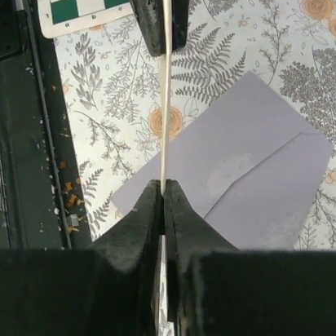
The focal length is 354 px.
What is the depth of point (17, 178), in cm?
41.7
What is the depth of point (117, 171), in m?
0.40
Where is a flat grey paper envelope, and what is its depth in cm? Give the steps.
Location: (256, 165)
Edges: (197, 117), (306, 215)
Apparent size = sqrt((306 - 197)**2 + (215 - 117)**2) = 147 px
True size ~ 15.7 cm
Depth = focal length * true size / apparent size = 354 * 15.7 / 147 = 37.8 cm
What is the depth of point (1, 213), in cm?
40.4
